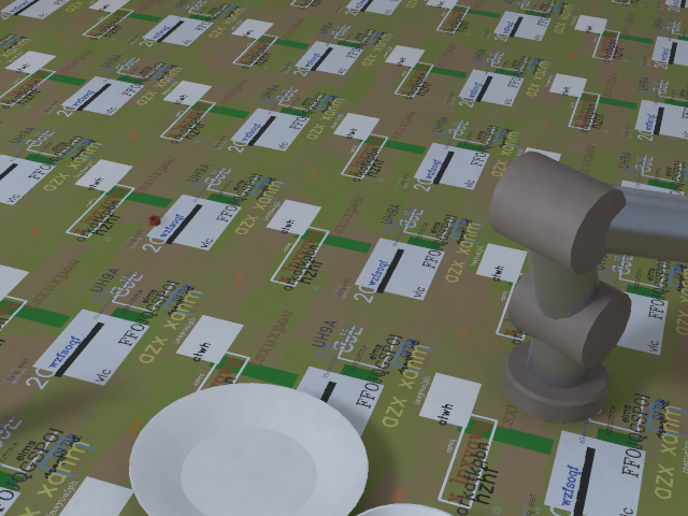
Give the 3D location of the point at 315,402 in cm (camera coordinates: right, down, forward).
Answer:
(-3.4, 17.1, 135.1)

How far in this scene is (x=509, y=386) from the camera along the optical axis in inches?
55.03

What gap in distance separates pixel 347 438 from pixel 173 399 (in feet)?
0.731

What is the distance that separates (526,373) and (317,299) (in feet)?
1.034

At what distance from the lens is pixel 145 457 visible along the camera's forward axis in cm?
126.6

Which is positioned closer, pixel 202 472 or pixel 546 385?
pixel 202 472

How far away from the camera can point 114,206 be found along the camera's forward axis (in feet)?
5.660

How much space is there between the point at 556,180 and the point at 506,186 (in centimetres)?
5.2

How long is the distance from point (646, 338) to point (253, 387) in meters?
0.538

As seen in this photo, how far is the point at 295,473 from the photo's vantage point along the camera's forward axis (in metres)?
1.279

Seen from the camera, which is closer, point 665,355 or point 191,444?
point 191,444

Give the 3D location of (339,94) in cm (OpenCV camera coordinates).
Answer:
(-0.9, -29.8, 208.4)

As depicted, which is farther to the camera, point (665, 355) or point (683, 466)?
point (665, 355)

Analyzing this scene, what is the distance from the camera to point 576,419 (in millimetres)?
1375

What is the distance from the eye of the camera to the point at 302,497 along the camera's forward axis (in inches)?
49.21

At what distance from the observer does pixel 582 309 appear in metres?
1.300

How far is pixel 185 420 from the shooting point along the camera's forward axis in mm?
1324
